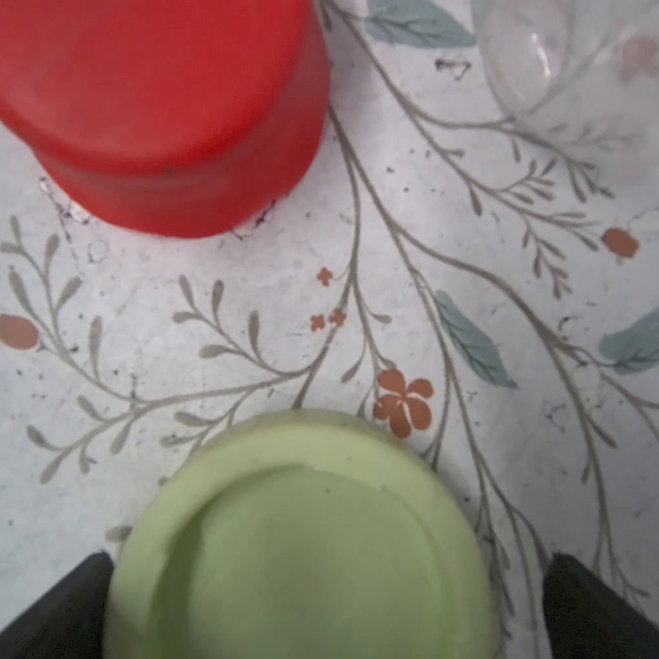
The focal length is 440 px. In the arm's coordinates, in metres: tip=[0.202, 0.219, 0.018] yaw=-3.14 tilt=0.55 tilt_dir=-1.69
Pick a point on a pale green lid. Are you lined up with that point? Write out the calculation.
Pale green lid: at (299, 606)
Where the gripper would land: (334, 582)
Offset right in the picture ≈ -0.008 m
Offset up in the picture ≈ -0.004 m
Picture right, in the arm's axes = (cos(yaw), sin(yaw)) = (cos(-3.14), sin(-3.14)) = (-1.000, -0.002)
Picture up, in the arm's axes = (-sin(yaw), cos(yaw)) = (0.002, -1.000)
Move = offset right × picture right + offset up × picture up = -0.008 × (-1.000, -0.002) + (-0.004) × (0.002, -1.000) = (0.008, 0.004) m
Goal = tip + move = (0.202, 0.219) + (0.008, 0.004) = (0.210, 0.223) m
Length of the move = √(0.008² + 0.004²) = 0.009 m
Lined up (within 0.02 m)? 0.009 < 0.02, so yes
